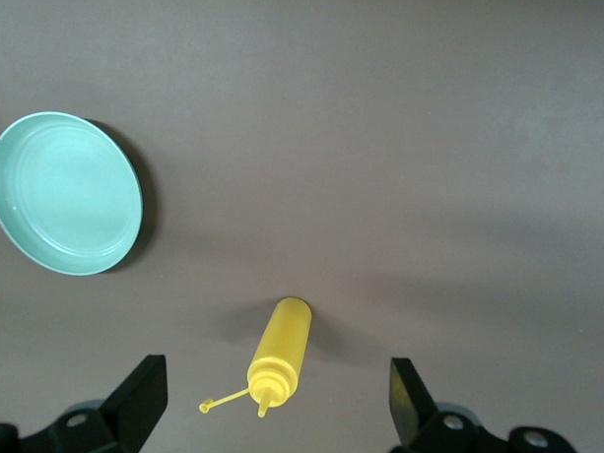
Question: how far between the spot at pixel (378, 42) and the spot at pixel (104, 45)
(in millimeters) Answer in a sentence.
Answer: The actual distance between the spot at pixel (378, 42) and the spot at pixel (104, 45) is close to 306 millimeters.

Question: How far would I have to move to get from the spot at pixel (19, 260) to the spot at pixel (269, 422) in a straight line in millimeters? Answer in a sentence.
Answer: The straight-line distance between the spot at pixel (19, 260) and the spot at pixel (269, 422) is 410 millimeters.

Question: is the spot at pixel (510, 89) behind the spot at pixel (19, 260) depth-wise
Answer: nope

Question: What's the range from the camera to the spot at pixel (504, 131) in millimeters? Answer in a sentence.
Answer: The distance between the lens and the spot at pixel (504, 131) is 395 millimeters.

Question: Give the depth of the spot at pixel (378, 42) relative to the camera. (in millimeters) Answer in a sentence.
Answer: The spot at pixel (378, 42) appears at a camera distance of 391 millimeters.

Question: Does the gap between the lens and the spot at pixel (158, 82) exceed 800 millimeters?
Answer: nope

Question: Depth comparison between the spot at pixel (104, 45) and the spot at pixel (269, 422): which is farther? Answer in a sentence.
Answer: Of the spot at pixel (104, 45) and the spot at pixel (269, 422), the camera is farther from the spot at pixel (269, 422).

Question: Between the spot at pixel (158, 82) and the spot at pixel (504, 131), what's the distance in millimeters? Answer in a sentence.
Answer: The spot at pixel (158, 82) and the spot at pixel (504, 131) are 384 millimeters apart.

